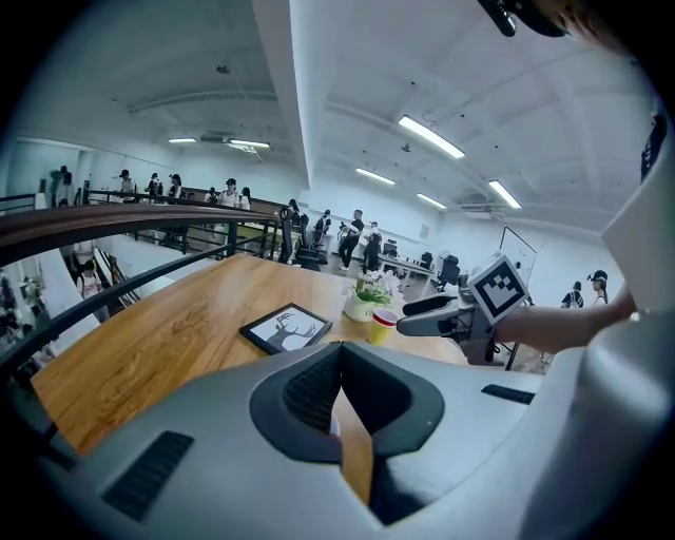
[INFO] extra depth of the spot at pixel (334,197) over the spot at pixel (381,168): 0.79m.
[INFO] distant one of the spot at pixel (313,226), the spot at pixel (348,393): The spot at pixel (313,226).
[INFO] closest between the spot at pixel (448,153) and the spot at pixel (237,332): The spot at pixel (237,332).
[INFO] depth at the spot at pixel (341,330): 0.45m.
